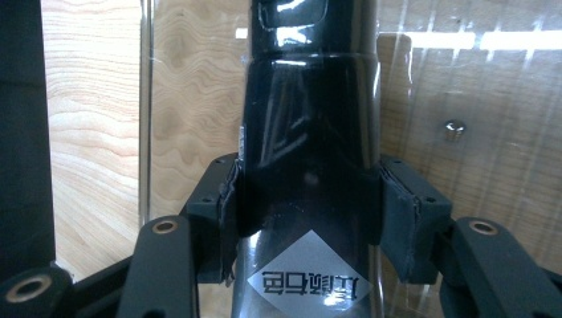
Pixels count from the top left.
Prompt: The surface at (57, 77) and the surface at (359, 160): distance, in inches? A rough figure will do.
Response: 11

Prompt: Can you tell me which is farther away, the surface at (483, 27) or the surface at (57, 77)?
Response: surface at (57, 77)

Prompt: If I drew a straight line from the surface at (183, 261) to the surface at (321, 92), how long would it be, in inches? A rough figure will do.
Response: 2

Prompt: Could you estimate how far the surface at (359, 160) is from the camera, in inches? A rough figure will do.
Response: 3

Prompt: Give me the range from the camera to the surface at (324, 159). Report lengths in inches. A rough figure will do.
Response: 3

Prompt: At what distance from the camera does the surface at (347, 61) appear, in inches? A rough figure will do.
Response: 3

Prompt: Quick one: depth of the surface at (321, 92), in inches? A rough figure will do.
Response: 3

